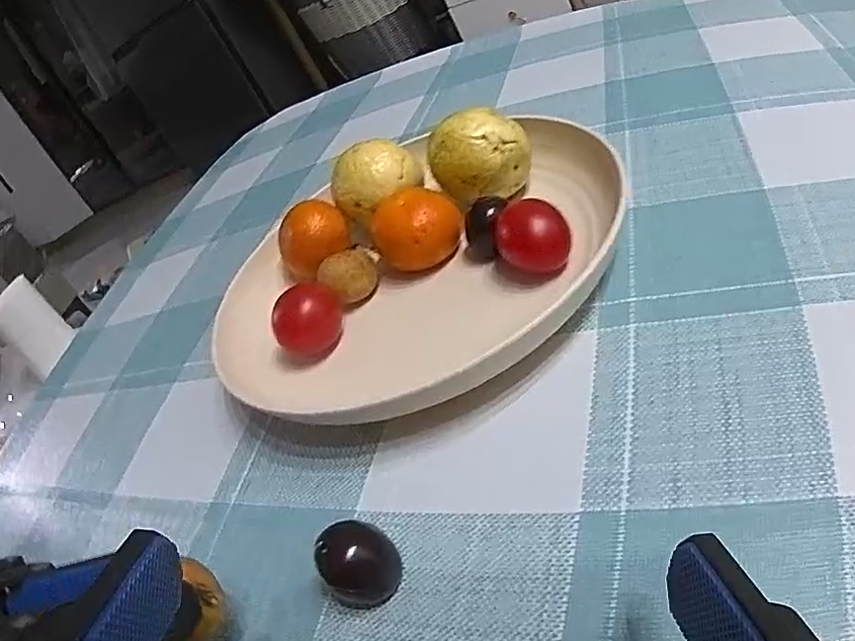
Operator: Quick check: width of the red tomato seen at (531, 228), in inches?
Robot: 1.1 in
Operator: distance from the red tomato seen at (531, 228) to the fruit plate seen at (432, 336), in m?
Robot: 0.057 m
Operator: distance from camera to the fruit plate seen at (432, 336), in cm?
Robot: 24.1 cm
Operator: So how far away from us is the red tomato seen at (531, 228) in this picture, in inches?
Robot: 8.7 in
